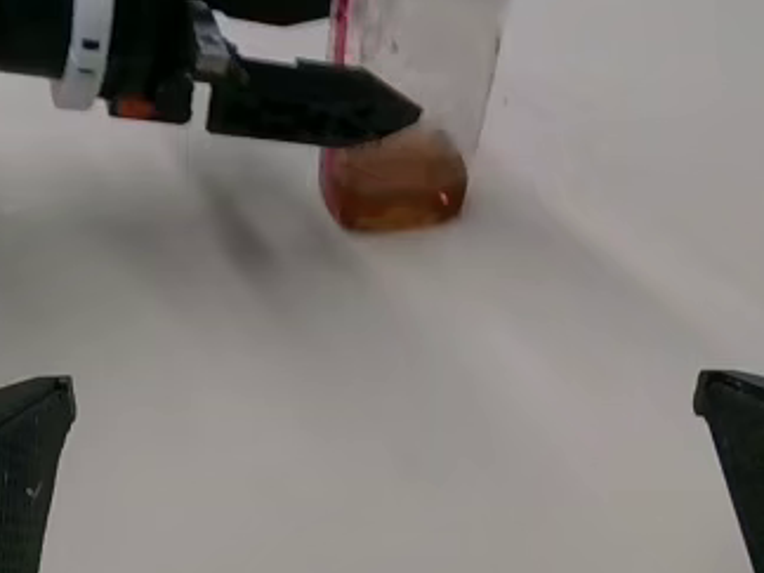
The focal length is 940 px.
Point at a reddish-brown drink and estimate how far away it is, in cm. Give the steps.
Position in the image: (392, 182)
Opposite edges: (324, 201), (466, 167)
Span in the image = √((466 - 324)² + (201 - 167)²) = 146 px
Actual span ≈ 5.8 cm
Distance = focal length × actual span / span in the image = 940 × 5.8 / 146 = 37.3 cm
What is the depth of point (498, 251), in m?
0.37
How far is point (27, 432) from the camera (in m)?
0.09
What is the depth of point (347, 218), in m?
0.37
